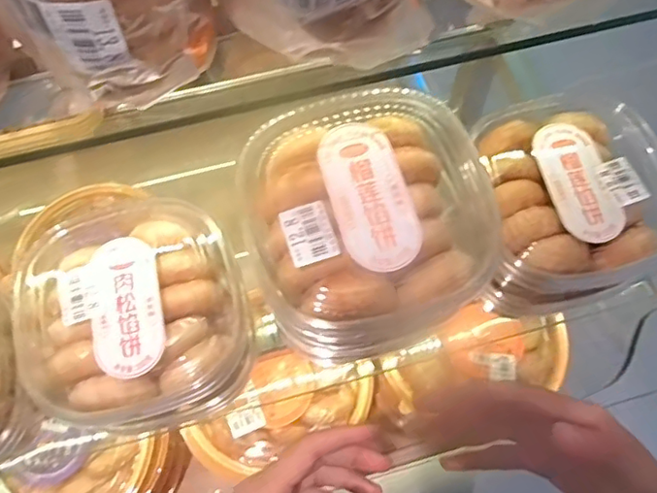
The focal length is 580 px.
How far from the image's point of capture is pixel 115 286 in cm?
43.8

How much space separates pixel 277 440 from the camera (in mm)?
688

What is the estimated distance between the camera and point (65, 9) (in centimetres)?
24.5

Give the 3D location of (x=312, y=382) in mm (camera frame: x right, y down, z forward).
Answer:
(-20, 163, 699)

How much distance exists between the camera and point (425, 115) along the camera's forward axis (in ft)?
1.344

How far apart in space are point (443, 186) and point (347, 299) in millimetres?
112

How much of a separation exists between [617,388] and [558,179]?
141.0 centimetres

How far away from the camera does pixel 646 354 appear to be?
65.13 inches

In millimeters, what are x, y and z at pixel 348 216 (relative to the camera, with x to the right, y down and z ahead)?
(13, -19, 379)

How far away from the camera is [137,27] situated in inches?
10.33

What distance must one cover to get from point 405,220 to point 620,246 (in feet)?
0.674

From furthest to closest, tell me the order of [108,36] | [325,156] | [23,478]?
[23,478] → [325,156] → [108,36]

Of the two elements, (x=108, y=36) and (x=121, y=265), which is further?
(x=121, y=265)

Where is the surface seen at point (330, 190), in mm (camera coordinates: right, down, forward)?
(1, -37, 385)

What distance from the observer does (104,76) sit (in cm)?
28.1

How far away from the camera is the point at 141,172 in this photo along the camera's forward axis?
1.152 m

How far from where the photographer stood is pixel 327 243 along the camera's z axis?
1.222 feet

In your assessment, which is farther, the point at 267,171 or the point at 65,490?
the point at 65,490

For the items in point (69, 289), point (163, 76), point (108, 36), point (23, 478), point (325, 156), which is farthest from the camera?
point (23, 478)

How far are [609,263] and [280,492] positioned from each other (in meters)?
0.323

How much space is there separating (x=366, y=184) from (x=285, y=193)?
0.054 m

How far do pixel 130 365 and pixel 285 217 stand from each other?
0.156m

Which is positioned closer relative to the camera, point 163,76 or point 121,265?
point 163,76
